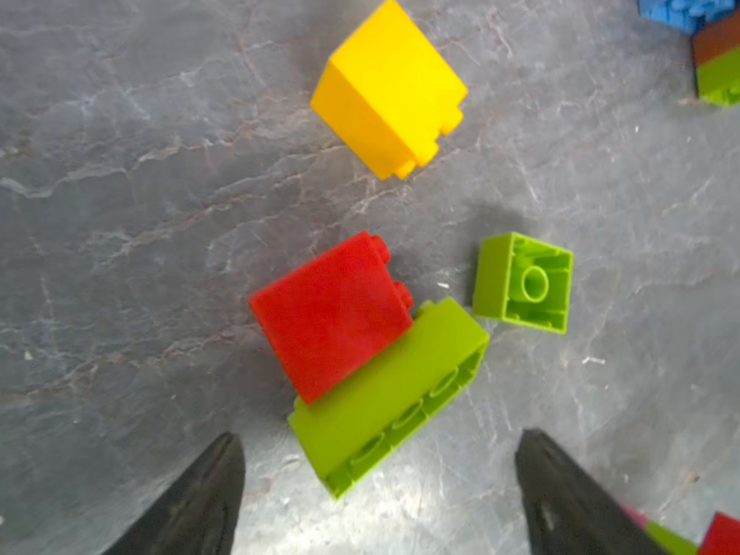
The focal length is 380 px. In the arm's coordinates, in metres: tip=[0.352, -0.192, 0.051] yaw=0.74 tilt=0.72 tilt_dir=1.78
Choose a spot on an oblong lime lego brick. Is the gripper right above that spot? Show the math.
Oblong lime lego brick: at (379, 405)
Going straight down, the gripper lands at: (365, 447)
Gap right in the picture ≈ 0.006 m
Gap up in the picture ≈ 0.009 m
Picture right, in the arm's axes = (cos(yaw), sin(yaw)) = (cos(0.74), sin(0.74)) = (0.738, 0.674)
Picture up, in the arm's axes = (-sin(yaw), cos(yaw)) = (-0.674, 0.738)
Move = gap right × picture right + gap up × picture up = 0.006 × (0.738, 0.674) + 0.009 × (-0.674, 0.738) = (-0.002, 0.011) m
Target = tip + move = (0.352, -0.192) + (-0.002, 0.011) = (0.350, -0.181) m
Distance to move = √((-0.002)² + 0.011²) = 0.011 m
Lined up (within 0.02 m)? 0.011 < 0.02, so yes
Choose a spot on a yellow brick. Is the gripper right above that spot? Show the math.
Yellow brick: at (390, 93)
Going straight down, the gripper lands at: (365, 447)
Gap right in the picture ≈ 0.009 m
Gap up in the picture ≈ 0.099 m
Picture right, in the arm's axes = (cos(yaw), sin(yaw)) = (cos(0.74), sin(0.74)) = (0.738, 0.674)
Picture up, in the arm's axes = (-sin(yaw), cos(yaw)) = (-0.674, 0.738)
Move = gap right × picture right + gap up × picture up = 0.009 × (0.738, 0.674) + 0.099 × (-0.674, 0.738) = (-0.060, 0.079) m
Target = tip + move = (0.352, -0.192) + (-0.060, 0.079) = (0.292, -0.113) m
Distance to move = √((-0.060)² + 0.079²) = 0.099 m
Lined up (within 0.02 m)? 0.099 ≥ 0.02, so no
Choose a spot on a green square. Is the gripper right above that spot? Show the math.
Green square: at (525, 269)
Going straight down, the gripper lands at: (365, 447)
Gap right in the picture ≈ 0.070 m
Gap up in the picture ≈ 0.048 m
Picture right, in the arm's axes = (cos(yaw), sin(yaw)) = (cos(0.74), sin(0.74)) = (0.738, 0.674)
Picture up, in the arm's axes = (-sin(yaw), cos(yaw)) = (-0.674, 0.738)
Move = gap right × picture right + gap up × picture up = 0.070 × (0.738, 0.674) + 0.048 × (-0.674, 0.738) = (0.019, 0.083) m
Target = tip + move = (0.352, -0.192) + (0.019, 0.083) = (0.371, -0.109) m
Distance to move = √(0.019² + 0.083²) = 0.085 m
Lined up (within 0.02 m)? 0.085 ≥ 0.02, so no
